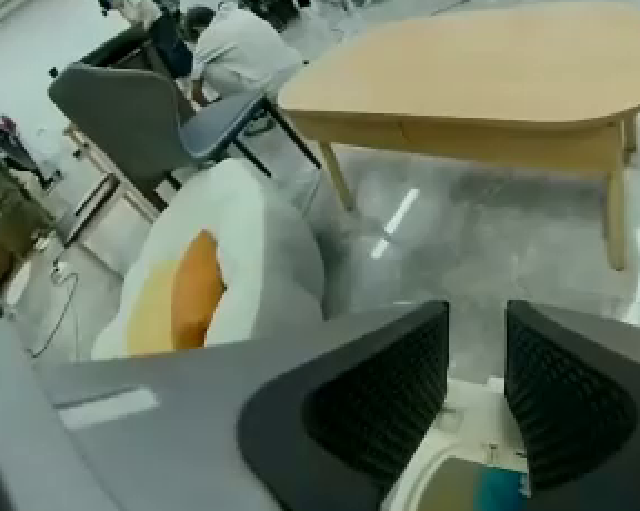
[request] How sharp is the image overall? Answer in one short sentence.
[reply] The image is somewhat soft and blurry.
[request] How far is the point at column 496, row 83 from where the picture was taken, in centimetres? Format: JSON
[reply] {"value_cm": 44.2}
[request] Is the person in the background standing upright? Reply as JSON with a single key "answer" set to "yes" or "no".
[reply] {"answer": "no"}
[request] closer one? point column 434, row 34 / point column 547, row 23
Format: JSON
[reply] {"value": "point column 547, row 23"}
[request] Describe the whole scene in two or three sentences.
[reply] A tilted view from a gripper with two dark, textured fingers shows a room with a shiny grey floor. A light wooden table with rounded corners is at the upper right, and a grey chair stands to the left near a puffy white cushion with yellow and orange parts. In the background, a person in a light top is crouching down.
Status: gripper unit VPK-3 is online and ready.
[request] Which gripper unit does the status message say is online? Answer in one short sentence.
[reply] The status message says unit VPK-3 is online.
